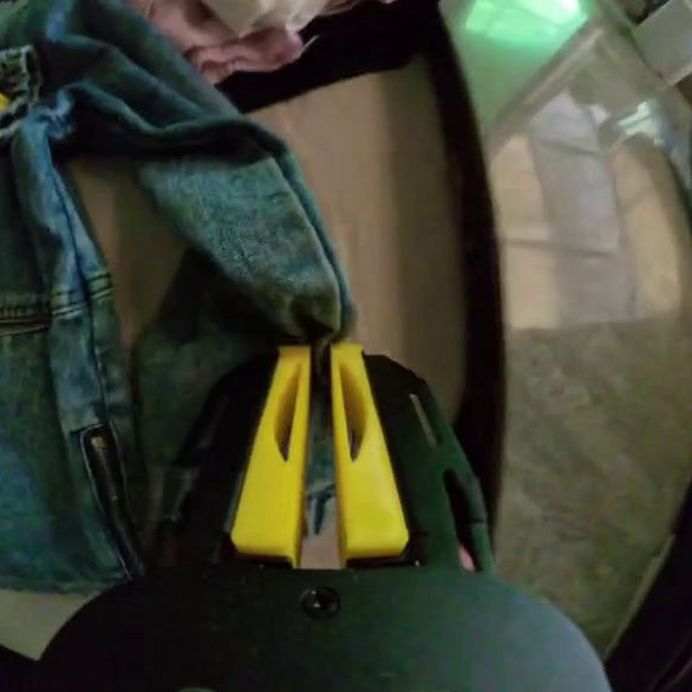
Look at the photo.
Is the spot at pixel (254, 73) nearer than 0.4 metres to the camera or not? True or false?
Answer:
true
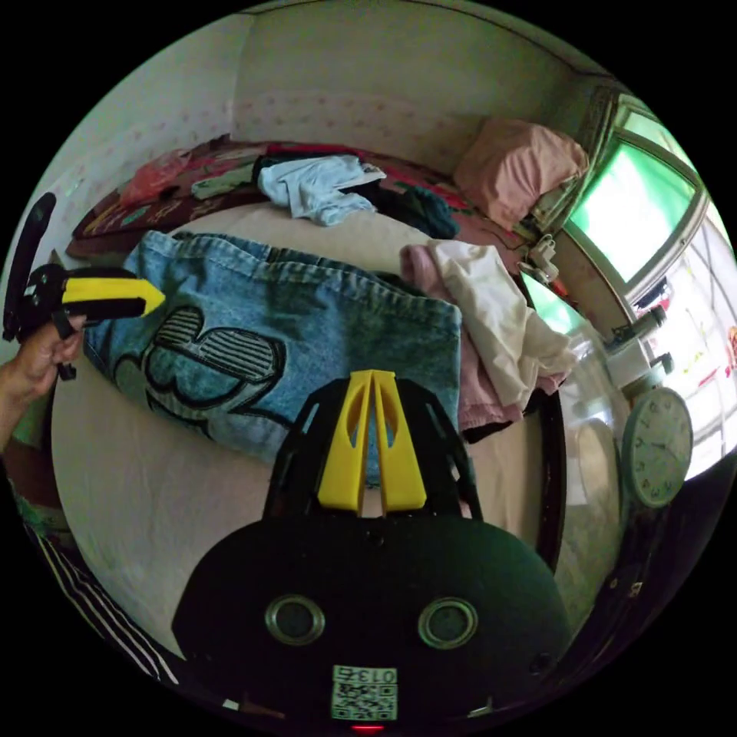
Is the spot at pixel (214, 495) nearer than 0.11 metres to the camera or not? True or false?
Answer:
false
